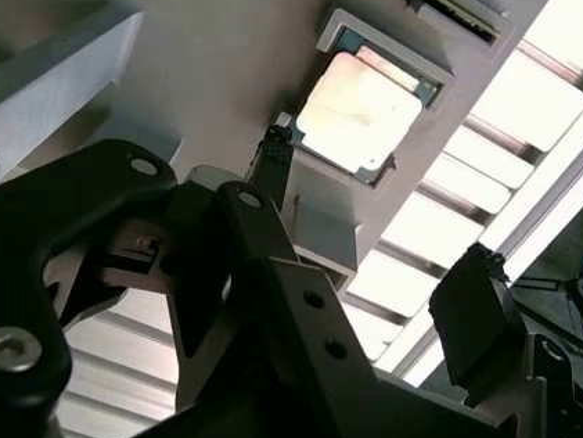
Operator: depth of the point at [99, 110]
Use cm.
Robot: 25.7 centimetres.
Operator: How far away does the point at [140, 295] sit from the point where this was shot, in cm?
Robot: 31.9 centimetres.
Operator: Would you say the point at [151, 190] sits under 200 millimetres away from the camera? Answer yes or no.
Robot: Yes.
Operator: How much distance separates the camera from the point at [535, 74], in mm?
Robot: 240 millimetres.
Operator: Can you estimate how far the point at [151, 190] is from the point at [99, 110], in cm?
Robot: 17.1 centimetres.
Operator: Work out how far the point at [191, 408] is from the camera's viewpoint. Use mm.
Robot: 70 millimetres.
